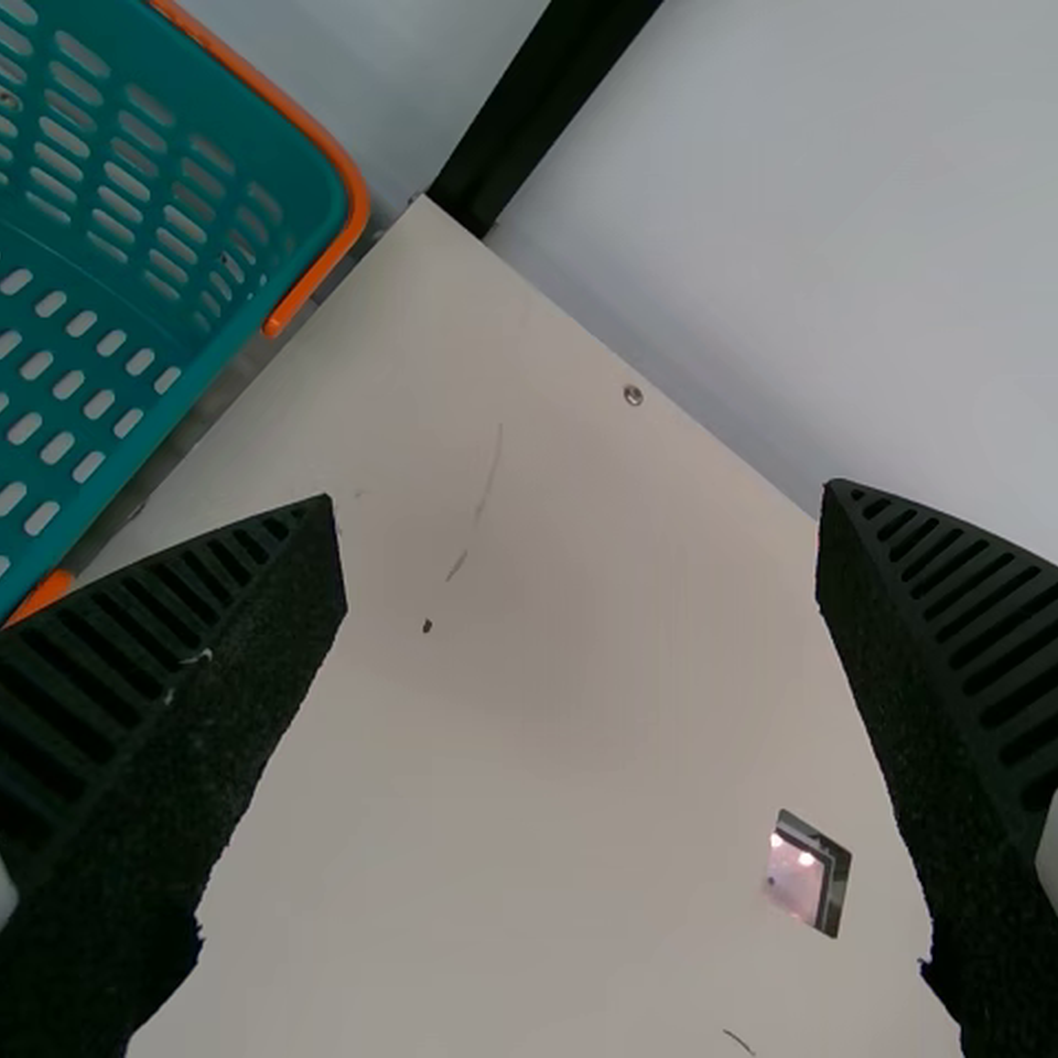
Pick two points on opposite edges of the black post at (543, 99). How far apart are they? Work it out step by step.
True span ≈ 4.0 cm
Edges: (506, 71), (569, 119)
Span in pixels = √((569 - 506)² + (119 - 71)²) = 79 px
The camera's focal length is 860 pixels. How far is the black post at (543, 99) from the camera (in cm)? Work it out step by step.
Distance = focal length · true span / span in pixels = 860 · 4.0 / 79 = 43.5 cm
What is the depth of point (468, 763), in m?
0.399
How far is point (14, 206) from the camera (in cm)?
46.7
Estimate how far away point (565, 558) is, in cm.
47.1
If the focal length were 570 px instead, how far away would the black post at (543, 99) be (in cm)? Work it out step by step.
Distance = focal length · true span / span in pixels = 570 · 4.0 / 79 = 28.9 cm
